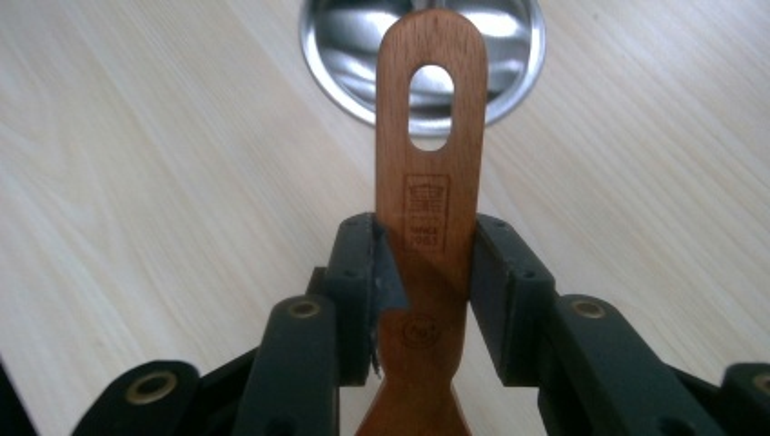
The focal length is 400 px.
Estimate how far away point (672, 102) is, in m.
0.237
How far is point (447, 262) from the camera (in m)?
0.091
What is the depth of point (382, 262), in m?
0.087
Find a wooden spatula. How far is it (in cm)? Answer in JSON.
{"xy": [425, 178], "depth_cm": 8.7}
